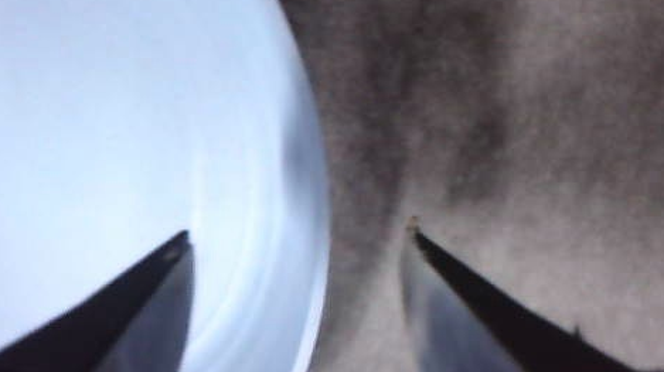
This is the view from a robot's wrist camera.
lateral and vertical TCP move to the plate at column 75, row 86 (mm; positive means right and up) = (-61, +19)
the plate at column 75, row 86 forward separation from the jaw tips along the tool axis (mm) = 60
